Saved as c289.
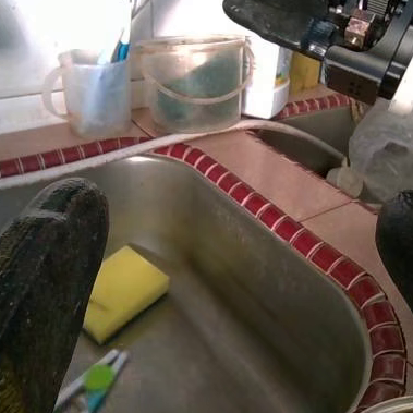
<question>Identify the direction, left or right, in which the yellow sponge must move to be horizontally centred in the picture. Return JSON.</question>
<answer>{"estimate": "right"}</answer>
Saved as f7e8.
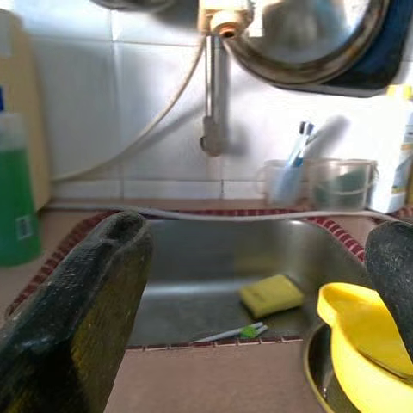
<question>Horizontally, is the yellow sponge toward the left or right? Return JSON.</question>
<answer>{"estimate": "right"}</answer>
